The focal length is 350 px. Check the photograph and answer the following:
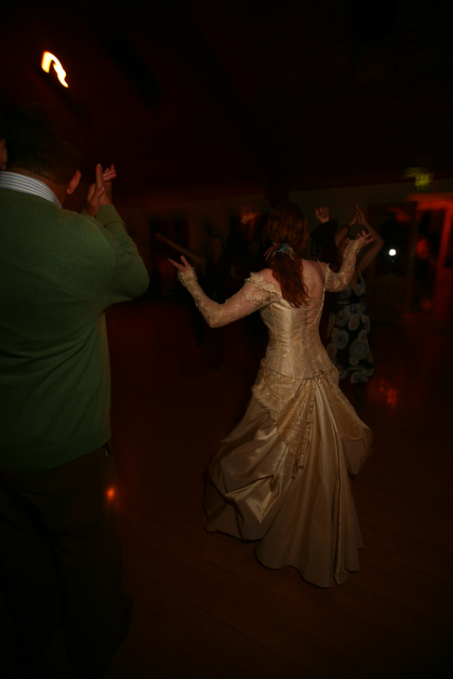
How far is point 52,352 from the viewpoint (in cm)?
91

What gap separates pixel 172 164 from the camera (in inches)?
301

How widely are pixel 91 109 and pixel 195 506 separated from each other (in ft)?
22.5

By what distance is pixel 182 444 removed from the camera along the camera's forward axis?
9.34 ft

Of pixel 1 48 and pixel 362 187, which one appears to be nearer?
pixel 1 48

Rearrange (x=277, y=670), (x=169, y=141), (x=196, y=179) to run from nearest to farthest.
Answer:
(x=277, y=670), (x=169, y=141), (x=196, y=179)

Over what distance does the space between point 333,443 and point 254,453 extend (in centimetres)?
37

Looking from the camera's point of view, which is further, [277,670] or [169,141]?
[169,141]

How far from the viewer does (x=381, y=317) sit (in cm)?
768

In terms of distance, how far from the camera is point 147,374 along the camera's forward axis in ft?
14.8

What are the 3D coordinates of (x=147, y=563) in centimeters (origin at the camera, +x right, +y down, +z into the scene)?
(-40, 114, 177)

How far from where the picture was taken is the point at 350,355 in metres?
3.29

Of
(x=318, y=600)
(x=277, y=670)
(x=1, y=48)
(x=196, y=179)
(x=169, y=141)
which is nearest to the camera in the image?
(x=277, y=670)

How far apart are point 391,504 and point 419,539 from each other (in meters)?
0.27

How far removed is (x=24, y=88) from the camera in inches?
233

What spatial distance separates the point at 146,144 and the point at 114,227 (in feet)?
23.5

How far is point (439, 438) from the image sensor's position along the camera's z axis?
2.90 metres

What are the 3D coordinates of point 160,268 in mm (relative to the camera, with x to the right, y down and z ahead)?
(-2026, -2183, 10695)

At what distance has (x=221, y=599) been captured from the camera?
1.58m

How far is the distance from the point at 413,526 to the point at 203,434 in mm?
1631

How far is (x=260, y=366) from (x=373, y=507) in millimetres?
1159

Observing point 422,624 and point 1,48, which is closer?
point 422,624

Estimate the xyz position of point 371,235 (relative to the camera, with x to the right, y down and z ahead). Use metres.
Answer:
(0.84, -0.60, 2.02)
